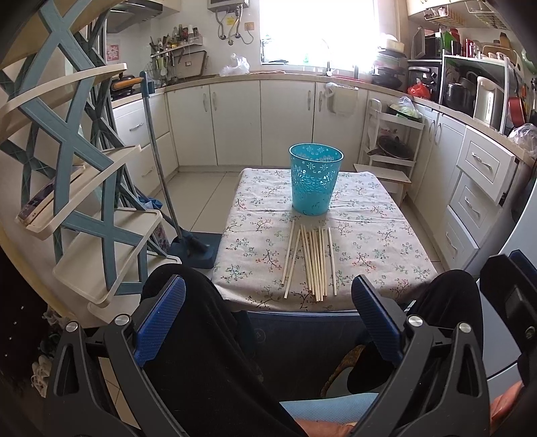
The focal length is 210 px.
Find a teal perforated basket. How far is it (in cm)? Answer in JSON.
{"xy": [315, 164], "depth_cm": 43.7}
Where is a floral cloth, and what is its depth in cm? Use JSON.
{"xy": [375, 243], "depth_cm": 44.8}
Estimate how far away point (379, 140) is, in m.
1.21
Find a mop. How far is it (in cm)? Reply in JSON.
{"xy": [196, 249], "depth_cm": 91.8}
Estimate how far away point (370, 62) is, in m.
1.23
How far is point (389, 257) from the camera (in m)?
0.41
